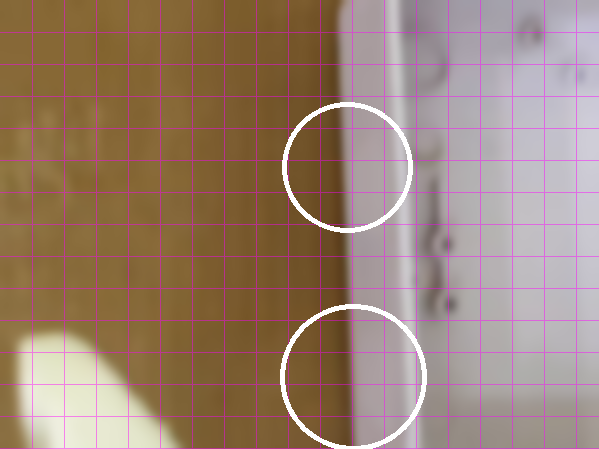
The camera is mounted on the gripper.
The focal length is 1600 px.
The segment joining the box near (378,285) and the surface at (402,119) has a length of 3 cm.
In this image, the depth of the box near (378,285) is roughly 23 cm.
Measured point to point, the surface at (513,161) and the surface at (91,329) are 8 cm apart.
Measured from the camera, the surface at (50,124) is 27 cm away.
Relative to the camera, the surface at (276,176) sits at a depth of 27 cm.
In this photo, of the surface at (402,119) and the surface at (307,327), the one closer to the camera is the surface at (402,119).
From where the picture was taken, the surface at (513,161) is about 27 cm away.
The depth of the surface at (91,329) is 26 cm.
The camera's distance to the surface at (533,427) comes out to 26 cm.
